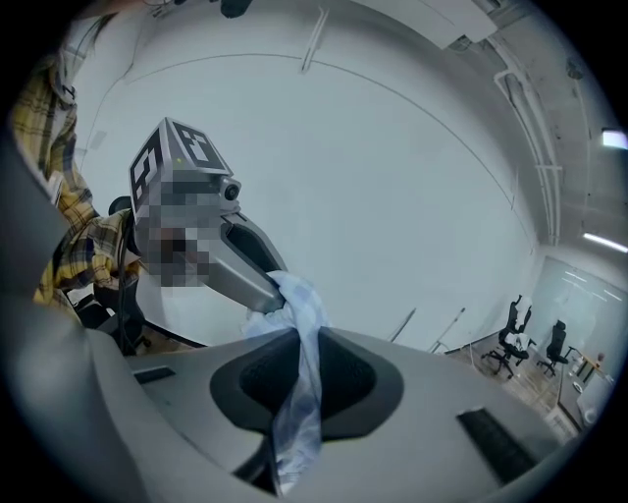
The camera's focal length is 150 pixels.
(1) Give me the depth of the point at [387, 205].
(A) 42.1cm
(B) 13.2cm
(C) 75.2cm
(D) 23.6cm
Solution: C
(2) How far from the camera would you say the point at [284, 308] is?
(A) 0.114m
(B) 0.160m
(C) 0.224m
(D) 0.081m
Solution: A
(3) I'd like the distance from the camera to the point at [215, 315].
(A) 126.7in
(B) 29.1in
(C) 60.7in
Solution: B
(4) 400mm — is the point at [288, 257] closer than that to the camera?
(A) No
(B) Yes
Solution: A
